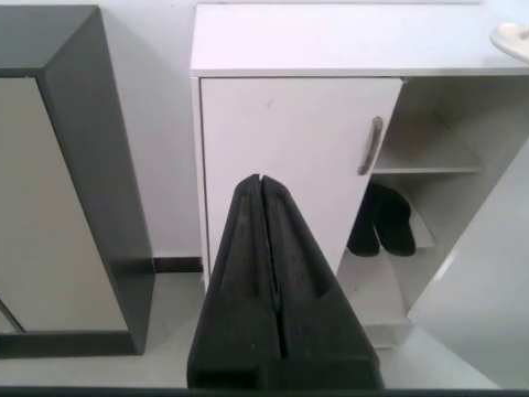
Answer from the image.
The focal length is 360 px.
Query: What's the camera depth reading for the black slipper at (x=392, y=227)?
(A) 130 cm
(B) 80 cm
Result: B
Query: Let's figure out how wide the black slipper at (x=392, y=227) is.
(A) 1 cm
(B) 4 cm
(C) 8 cm
(D) 2 cm
Result: C
